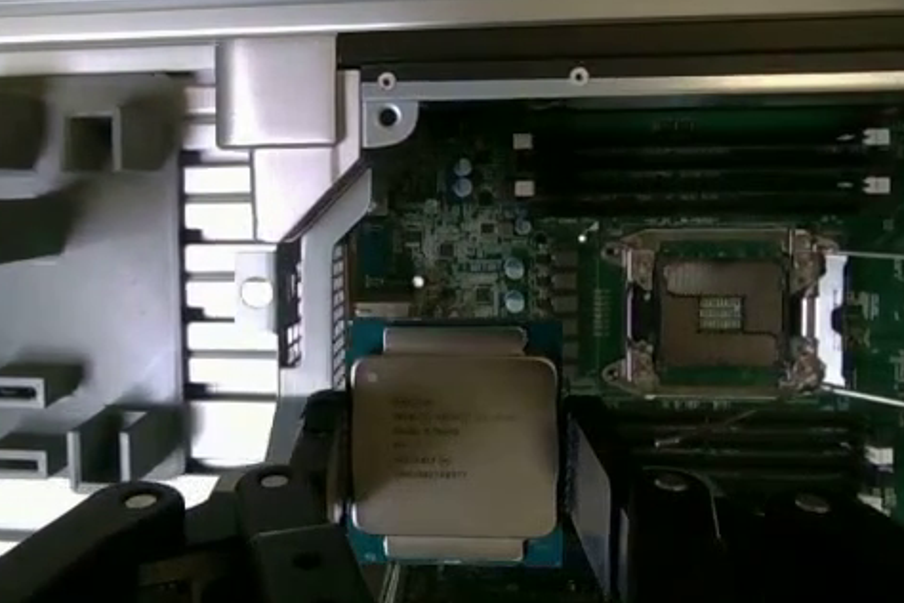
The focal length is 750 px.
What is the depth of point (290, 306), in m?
0.221
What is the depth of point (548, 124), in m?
0.341
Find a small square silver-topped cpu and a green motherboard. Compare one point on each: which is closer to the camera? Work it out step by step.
Small square silver-topped cpu: pixel (456, 445), depth: about 14.7 cm
Green motherboard: pixel (515, 212), depth: about 34.4 cm
Comparison: 14.7 < 34.4
Closer: small square silver-topped cpu
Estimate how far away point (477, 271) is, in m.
0.348
